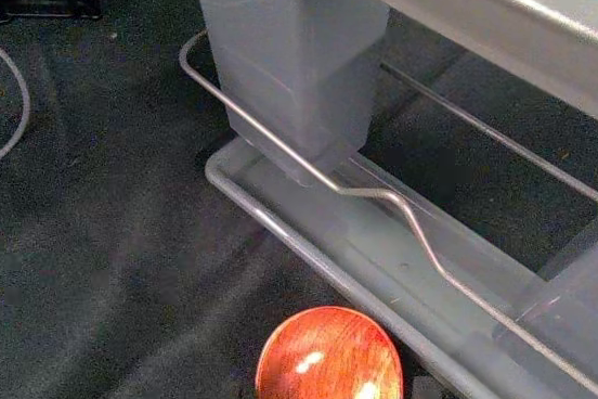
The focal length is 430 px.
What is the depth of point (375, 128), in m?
0.271
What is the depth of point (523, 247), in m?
0.233
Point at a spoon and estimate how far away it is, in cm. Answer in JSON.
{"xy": [328, 375], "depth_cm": 17.9}
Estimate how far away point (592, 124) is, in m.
0.274
